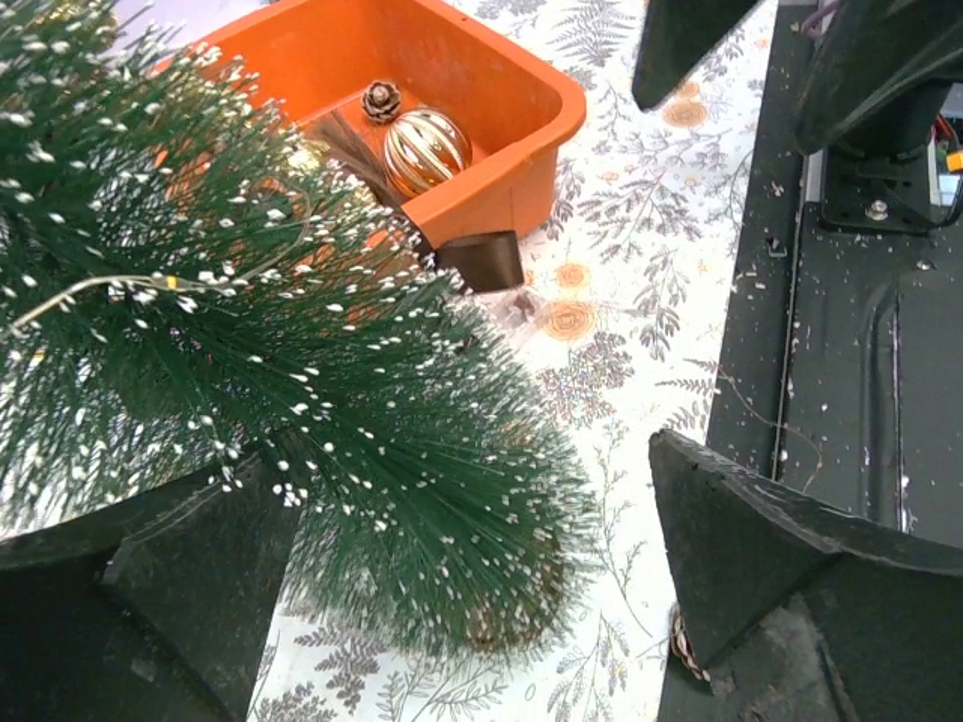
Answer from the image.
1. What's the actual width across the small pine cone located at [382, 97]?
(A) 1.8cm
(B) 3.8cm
(B)
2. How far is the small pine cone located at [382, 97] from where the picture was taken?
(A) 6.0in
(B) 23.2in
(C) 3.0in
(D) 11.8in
(B)
